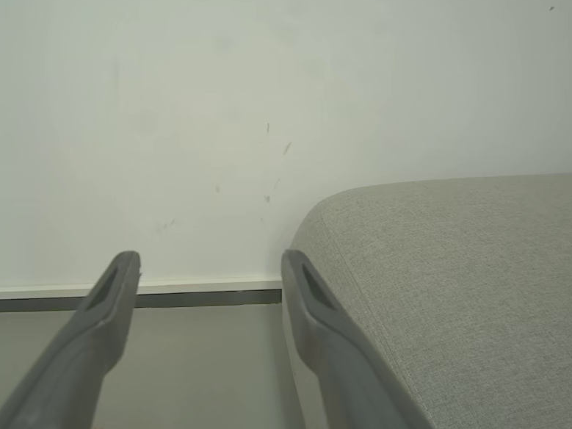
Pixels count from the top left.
**Question:** Can you see the seat? True or false?
**Answer:** true

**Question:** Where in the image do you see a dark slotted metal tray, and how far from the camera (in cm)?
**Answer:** I can't tell, because I don't see any dark slotted metal tray.

